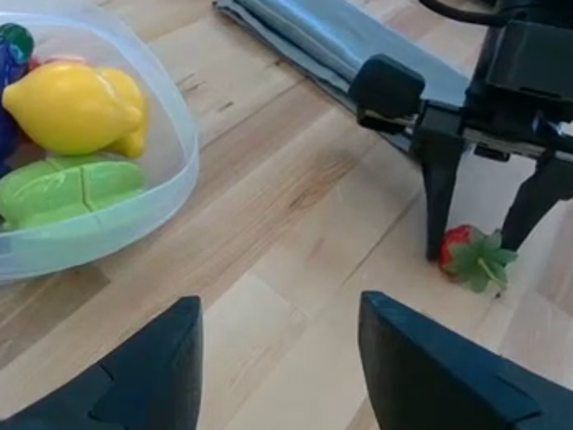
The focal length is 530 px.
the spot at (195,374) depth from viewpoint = 91 mm.
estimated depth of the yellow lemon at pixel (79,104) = 239 mm.
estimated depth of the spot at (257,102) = 385 mm.
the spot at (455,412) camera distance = 70 mm.
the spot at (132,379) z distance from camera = 67 mm.
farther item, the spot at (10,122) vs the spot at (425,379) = The spot at (10,122).
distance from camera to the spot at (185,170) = 256 mm.
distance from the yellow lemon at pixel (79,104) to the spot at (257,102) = 166 mm.
